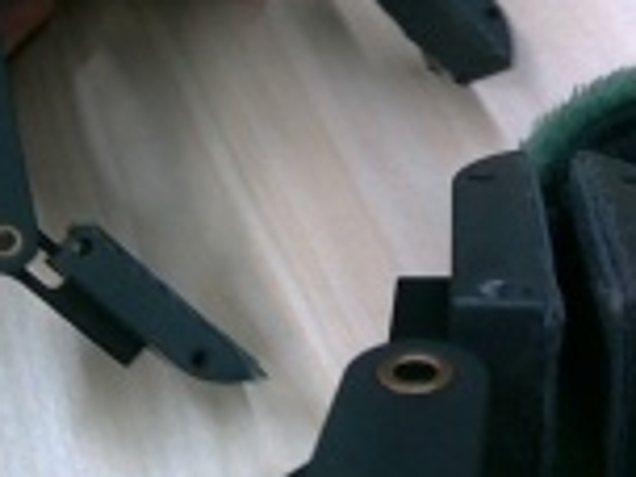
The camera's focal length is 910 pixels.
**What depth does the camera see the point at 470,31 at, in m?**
0.185 metres.

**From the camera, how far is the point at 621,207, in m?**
0.086 metres.

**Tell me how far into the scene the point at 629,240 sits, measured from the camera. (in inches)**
3.2 inches.

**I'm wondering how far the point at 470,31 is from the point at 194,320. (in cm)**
8.1 centimetres.

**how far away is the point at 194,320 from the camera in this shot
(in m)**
0.161 metres.

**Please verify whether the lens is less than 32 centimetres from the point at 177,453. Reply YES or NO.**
YES.

